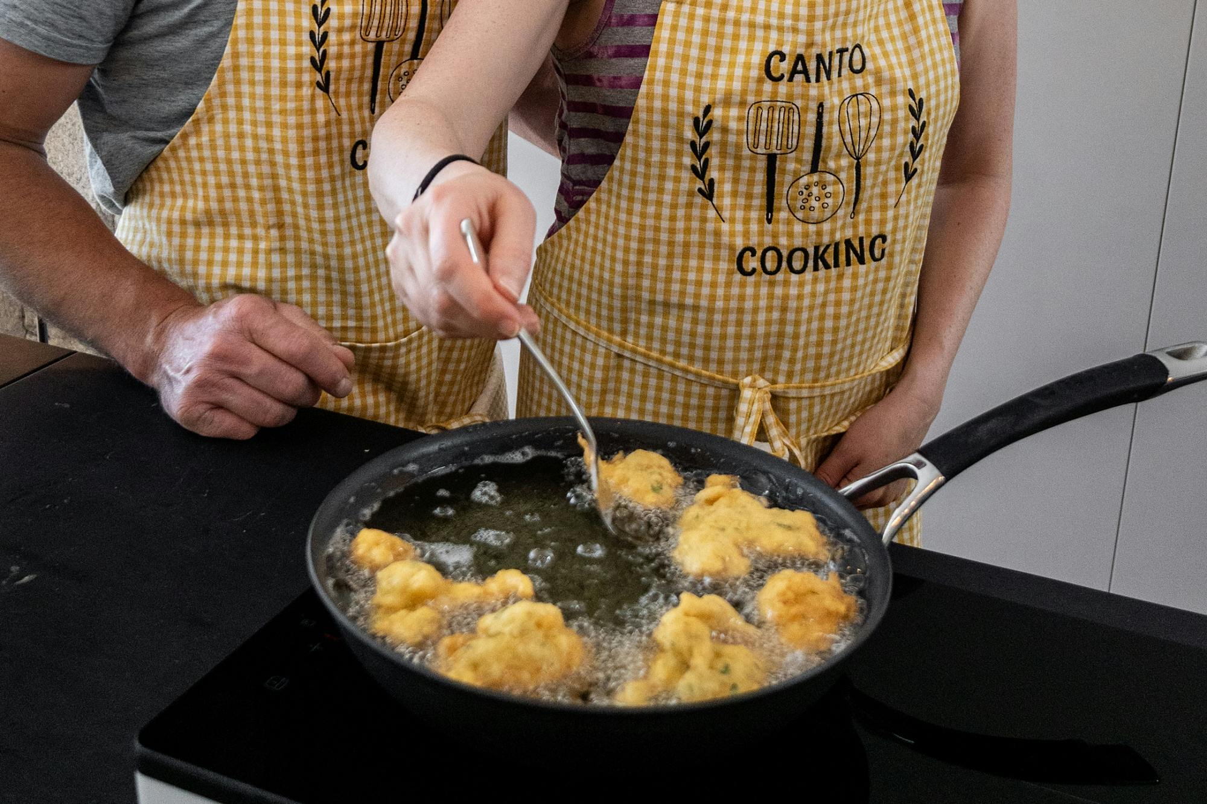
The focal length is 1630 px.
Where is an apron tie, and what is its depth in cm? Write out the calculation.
Pixel: (764, 417)
Opposite edges: (740, 384), (801, 466)
Apparent span = √((801 − 740)² + (466 − 384)²) = 102 px
True span ≈ 6.7 cm
Depth = focal length × true span / apparent span = 1630 × 6.7 / 102 = 107.1 cm
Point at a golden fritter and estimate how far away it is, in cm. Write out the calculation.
Pixel: (432, 599)
Opposite edges: (373, 610), (531, 581)
Apparent span = √((531 − 373)² + (610 − 581)²) = 161 px
True span ≈ 7.1 cm
Depth = focal length × true span / apparent span = 1630 × 7.1 / 161 = 71.9 cm
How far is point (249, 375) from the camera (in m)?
0.95
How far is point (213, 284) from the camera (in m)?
1.04
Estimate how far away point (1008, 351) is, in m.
1.61
